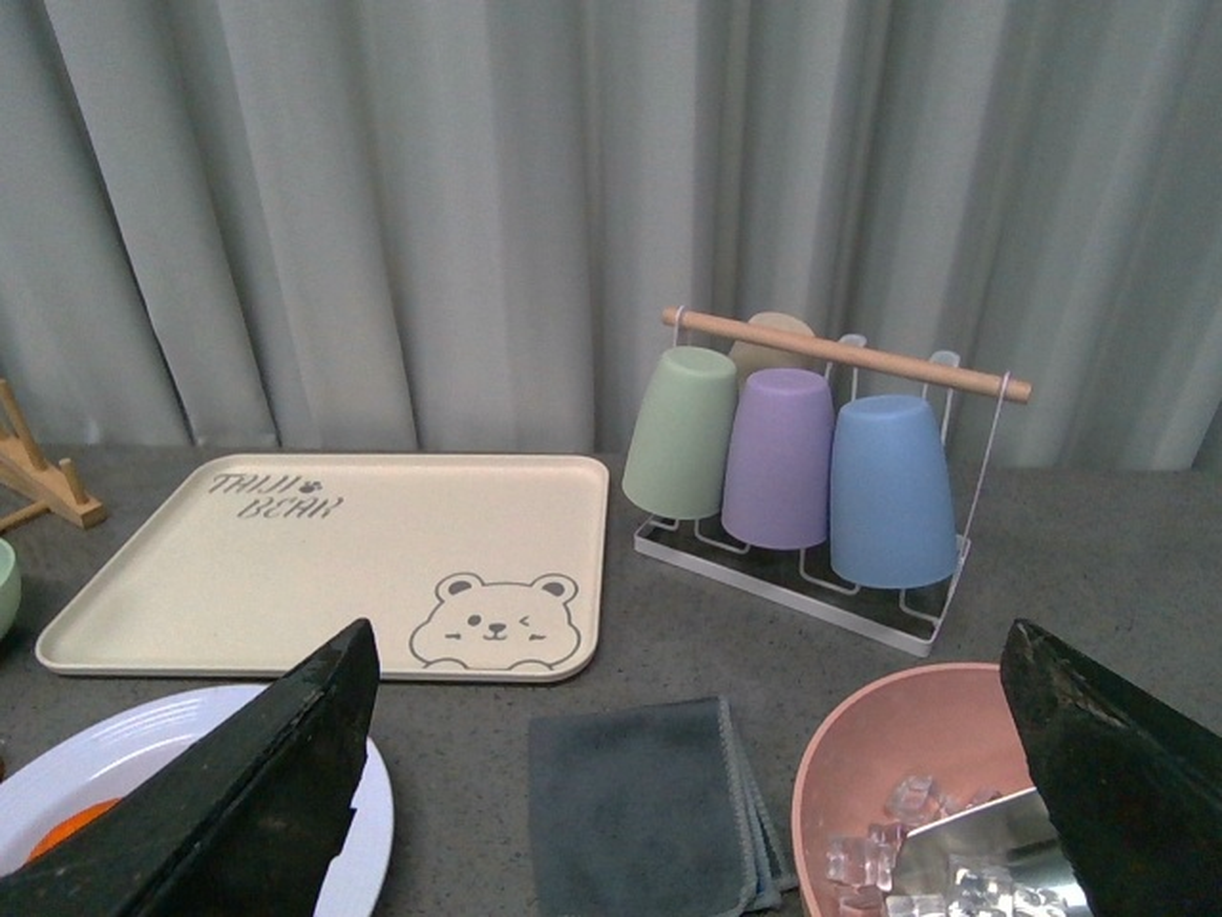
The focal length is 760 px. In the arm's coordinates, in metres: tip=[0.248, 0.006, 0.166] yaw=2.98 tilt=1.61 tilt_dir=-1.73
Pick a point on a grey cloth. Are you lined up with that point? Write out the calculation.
Grey cloth: at (650, 805)
Going straight down, the gripper lands: below the image
Offset right in the image ≈ 0.002 m
Offset up in the image ≈ 0.194 m
Image right, in the arm's axes = (cos(yaw), sin(yaw)) = (cos(2.98), sin(2.98)) = (-0.987, 0.161)
Image up, in the arm's axes = (-sin(yaw), cos(yaw)) = (-0.161, -0.987)
Move = offset right · image right + offset up · image up = 0.002 · (-0.987, 0.161) + 0.194 · (-0.161, -0.987) = (-0.033, -0.191) m
Target = tip + move = (0.248, 0.006) + (-0.033, -0.191) = (0.215, -0.185) m
Distance to move = √((-0.033)² + (-0.191)²) = 0.194 m
Lined up (within 0.02 m)? 0.194 ≥ 0.02, so no
